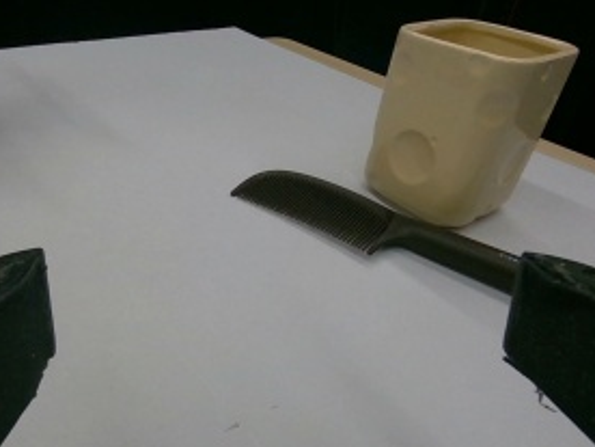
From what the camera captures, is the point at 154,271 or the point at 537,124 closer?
the point at 154,271

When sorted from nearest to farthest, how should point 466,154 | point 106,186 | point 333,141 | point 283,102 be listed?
1. point 466,154
2. point 106,186
3. point 333,141
4. point 283,102

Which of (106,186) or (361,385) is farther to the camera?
(106,186)

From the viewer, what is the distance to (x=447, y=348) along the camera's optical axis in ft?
0.756

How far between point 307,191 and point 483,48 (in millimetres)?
149

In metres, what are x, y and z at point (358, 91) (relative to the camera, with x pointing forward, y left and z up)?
(0.523, -0.064, 0.142)

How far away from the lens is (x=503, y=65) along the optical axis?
25.1 centimetres

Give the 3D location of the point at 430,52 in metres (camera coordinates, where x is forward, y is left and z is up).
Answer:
(0.273, -0.072, 0.094)

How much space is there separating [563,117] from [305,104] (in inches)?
60.45

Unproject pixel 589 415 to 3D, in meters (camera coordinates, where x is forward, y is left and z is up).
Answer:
(0.079, -0.046, -0.031)

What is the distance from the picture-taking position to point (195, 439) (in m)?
0.171

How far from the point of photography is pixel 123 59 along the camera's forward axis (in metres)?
0.527

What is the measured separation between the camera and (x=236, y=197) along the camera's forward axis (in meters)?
0.314

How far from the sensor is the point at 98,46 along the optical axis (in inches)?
21.85

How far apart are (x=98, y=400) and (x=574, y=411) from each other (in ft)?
0.532

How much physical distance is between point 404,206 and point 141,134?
21.5cm

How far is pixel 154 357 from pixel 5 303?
0.145m

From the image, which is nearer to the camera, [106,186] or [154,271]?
[154,271]

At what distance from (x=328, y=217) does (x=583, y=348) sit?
22.4 centimetres

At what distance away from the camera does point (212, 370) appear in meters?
0.198

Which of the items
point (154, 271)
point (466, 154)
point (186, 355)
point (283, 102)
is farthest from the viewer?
point (283, 102)

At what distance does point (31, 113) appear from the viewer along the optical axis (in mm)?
383

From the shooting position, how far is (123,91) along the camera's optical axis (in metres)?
0.447
